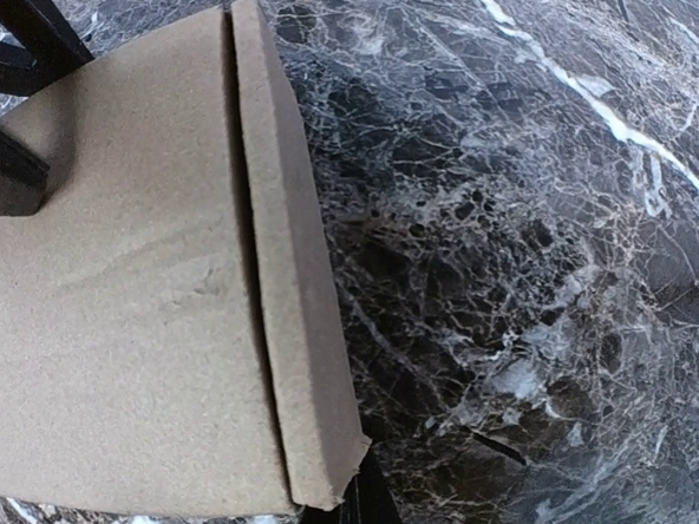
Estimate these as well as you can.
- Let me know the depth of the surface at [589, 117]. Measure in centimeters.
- 10.6 centimeters
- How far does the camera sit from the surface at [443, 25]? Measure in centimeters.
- 11.7 centimeters
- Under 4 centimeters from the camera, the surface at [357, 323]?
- No
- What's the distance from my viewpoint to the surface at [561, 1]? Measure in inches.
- 4.5 inches
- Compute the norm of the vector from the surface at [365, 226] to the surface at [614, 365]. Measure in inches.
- 3.2 inches
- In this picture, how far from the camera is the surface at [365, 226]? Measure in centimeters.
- 10.8 centimeters
